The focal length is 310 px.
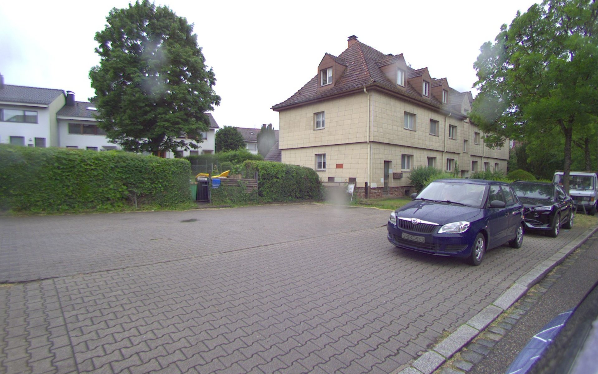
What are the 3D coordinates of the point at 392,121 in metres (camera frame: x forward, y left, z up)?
(18.50, -5.86, 3.58)

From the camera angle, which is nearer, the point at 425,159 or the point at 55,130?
the point at 425,159

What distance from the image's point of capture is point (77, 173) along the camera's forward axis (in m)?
10.4

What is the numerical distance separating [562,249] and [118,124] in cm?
2807

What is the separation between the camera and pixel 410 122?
20414 mm

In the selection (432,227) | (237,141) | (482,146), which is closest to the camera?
(432,227)

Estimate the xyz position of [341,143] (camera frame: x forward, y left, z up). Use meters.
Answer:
(19.00, -2.88, 2.36)

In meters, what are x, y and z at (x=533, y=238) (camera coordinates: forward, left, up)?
(8.02, -6.20, -1.38)

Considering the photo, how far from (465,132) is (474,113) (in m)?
12.0

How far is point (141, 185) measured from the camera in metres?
11.8

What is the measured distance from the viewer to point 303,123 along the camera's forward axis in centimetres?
2125

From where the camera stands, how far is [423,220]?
5399 mm

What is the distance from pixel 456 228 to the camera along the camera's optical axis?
17.1 ft

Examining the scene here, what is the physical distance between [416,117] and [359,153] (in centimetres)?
570

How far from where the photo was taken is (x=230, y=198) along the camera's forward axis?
1432 centimetres

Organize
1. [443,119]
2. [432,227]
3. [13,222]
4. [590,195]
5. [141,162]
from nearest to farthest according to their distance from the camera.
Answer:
1. [432,227]
2. [13,222]
3. [141,162]
4. [590,195]
5. [443,119]

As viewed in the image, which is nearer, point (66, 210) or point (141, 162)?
point (66, 210)

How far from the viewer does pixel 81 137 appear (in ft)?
123

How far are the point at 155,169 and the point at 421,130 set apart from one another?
16.9 m

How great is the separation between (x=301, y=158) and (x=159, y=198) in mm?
11388

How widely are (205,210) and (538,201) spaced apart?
10.9 meters

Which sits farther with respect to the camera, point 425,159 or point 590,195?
point 425,159

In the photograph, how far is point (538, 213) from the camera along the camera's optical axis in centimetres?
842
